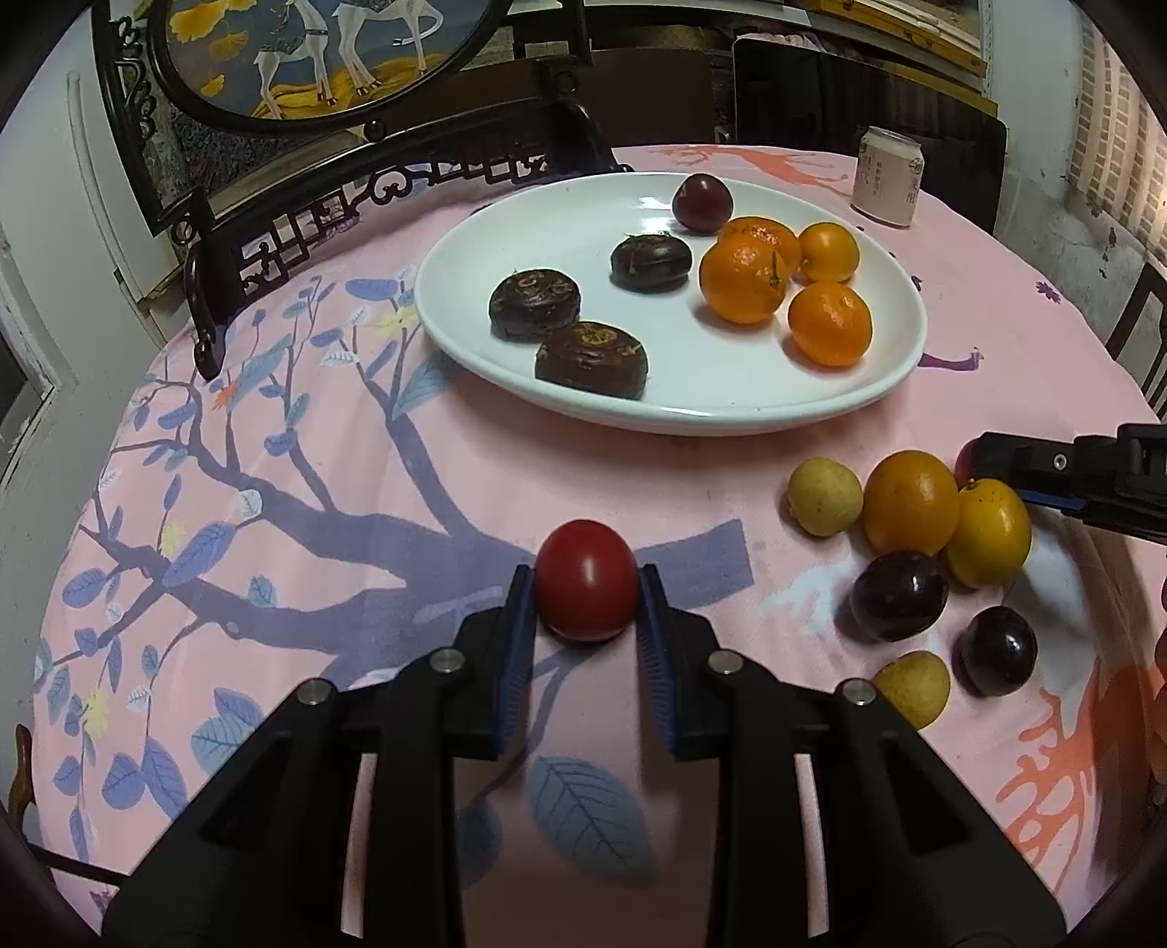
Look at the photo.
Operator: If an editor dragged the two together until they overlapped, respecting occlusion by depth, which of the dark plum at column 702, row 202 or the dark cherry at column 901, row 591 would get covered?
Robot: the dark plum
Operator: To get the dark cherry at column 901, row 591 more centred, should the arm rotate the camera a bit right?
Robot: yes
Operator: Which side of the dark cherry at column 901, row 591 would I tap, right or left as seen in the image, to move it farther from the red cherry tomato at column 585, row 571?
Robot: left
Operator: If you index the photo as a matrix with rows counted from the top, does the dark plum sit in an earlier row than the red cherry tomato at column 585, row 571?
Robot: yes
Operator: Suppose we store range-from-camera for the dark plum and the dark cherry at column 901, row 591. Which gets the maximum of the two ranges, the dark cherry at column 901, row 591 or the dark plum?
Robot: the dark plum
